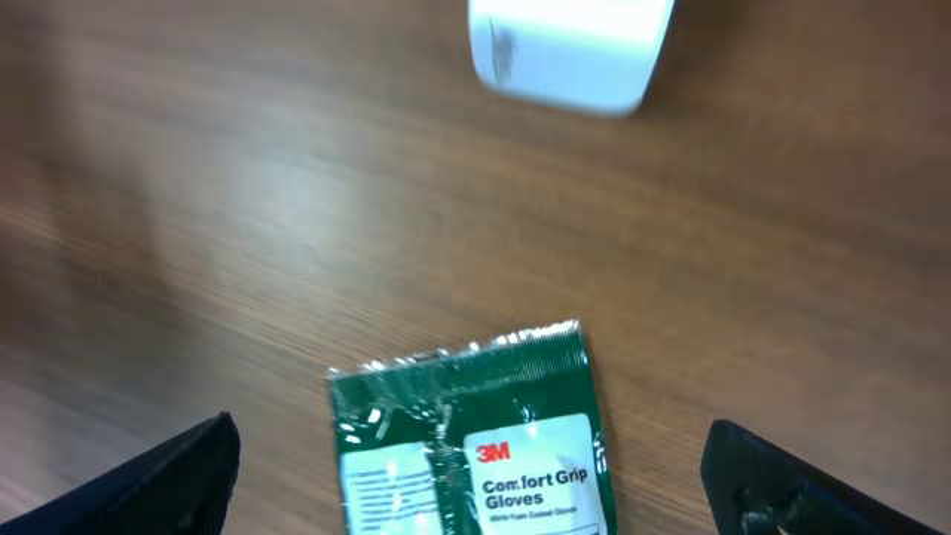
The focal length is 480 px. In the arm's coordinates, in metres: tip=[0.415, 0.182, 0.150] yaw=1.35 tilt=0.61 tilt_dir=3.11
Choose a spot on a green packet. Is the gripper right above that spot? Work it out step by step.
Green packet: pixel (467, 425)
Spot straight below the gripper: (509, 388)
Error right in the image: about -0.021 m
Error up in the image: about -0.018 m
Image right, in the arm's axes = (cos(yaw), sin(yaw)) = (cos(1.35), sin(1.35)) = (0.219, 0.976)
Image up, in the arm's axes = (-sin(yaw), cos(yaw)) = (-0.976, 0.219)
Move = error right * image right + error up * image up = -0.021 * (0.219, 0.976) + (-0.018) * (-0.976, 0.219) = (0.013, -0.024) m
Target = tip + move = (0.415, 0.182) + (0.013, -0.024) = (0.428, 0.158) m
Length of the move = sqrt(0.013^2 + (-0.024)^2) = 0.027 m
Lined up (within 0.02 m)? 0.027 >= 0.02, so no
